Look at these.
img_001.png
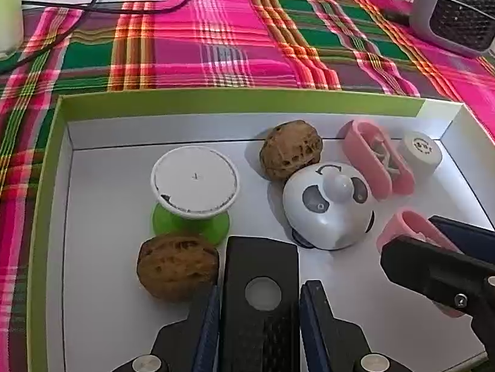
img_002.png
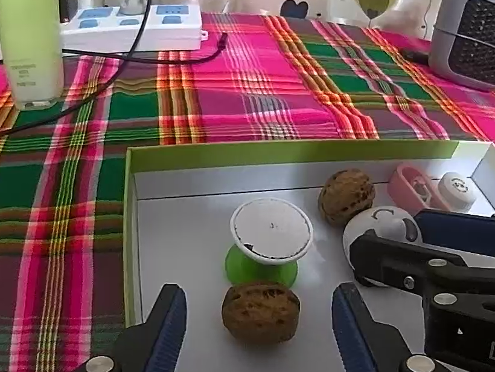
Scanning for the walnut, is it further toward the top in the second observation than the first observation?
No
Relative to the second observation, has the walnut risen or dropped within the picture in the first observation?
Risen
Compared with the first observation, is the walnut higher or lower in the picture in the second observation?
Lower
